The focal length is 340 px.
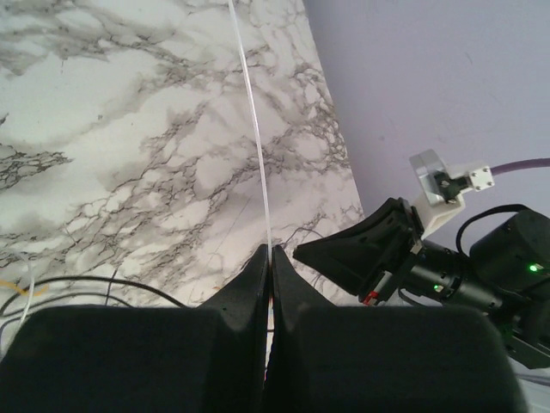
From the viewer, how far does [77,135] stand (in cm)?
31.9

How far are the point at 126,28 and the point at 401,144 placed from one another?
0.588 meters

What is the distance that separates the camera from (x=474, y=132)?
26.18 inches

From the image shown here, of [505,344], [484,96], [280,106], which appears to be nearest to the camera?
[505,344]

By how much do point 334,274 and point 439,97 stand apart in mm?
513

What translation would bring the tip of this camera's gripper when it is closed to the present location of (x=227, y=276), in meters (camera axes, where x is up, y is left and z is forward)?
(-0.070, 0.054, 0.280)

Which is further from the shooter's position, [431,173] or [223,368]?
[431,173]

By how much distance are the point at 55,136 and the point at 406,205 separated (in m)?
0.346

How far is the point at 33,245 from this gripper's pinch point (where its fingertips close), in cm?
23.3

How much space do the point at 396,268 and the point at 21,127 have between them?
1.188 ft

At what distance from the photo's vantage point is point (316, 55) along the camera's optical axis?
71.8cm

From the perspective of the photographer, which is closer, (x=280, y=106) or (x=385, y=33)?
(x=280, y=106)

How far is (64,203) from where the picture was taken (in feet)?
0.985

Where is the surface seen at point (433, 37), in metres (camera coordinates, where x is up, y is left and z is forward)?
(0.337, -0.315, 0.660)

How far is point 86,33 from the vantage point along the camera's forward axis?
34.2cm

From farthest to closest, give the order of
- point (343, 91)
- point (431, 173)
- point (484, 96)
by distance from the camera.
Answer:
1. point (343, 91)
2. point (484, 96)
3. point (431, 173)

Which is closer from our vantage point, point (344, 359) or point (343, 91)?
point (344, 359)

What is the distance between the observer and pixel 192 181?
414 mm

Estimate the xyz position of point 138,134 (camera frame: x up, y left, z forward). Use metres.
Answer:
(0.080, 0.150, 0.369)

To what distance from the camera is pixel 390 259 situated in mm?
332

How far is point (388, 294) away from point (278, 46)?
0.483 metres

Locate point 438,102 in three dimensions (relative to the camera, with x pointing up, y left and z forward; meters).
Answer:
(0.215, -0.337, 0.686)

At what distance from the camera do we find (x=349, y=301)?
2.123ft

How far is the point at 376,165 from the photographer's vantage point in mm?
795

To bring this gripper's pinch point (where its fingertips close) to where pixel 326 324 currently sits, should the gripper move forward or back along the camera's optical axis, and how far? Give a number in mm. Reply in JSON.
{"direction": "back", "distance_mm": 117}

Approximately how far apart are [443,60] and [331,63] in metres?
0.242

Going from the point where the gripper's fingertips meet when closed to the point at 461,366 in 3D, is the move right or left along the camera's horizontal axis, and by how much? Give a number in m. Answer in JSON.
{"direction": "right", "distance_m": 0.023}
